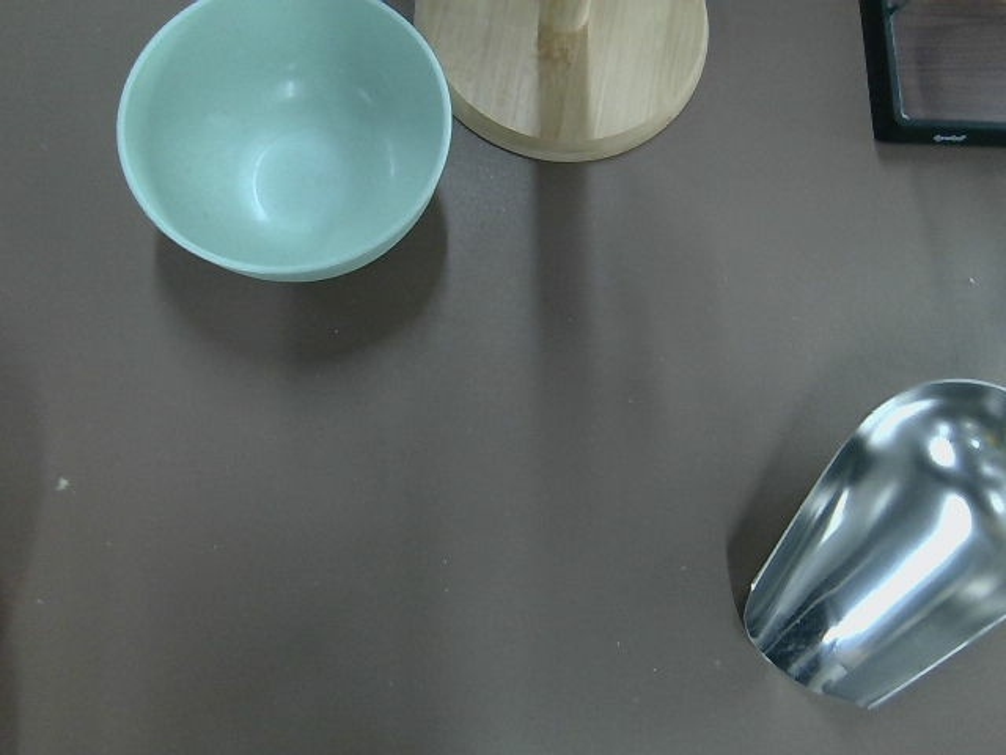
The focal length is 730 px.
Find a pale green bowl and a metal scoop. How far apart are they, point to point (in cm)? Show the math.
Pale green bowl: pixel (283, 136), depth: about 34.8 cm
Metal scoop: pixel (887, 552), depth: about 31.1 cm
Difference across the image: about 33.0 cm
Depth difference = 34.8 - 31.1 = 3.7 cm
Straight-line distance = sqrt(difference across the image^2 + depth difference^2) = sqrt(33.0^2 + 3.7^2) = 33.2 cm
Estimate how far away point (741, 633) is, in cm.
32.1
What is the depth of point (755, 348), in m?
0.348
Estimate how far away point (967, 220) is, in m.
0.368
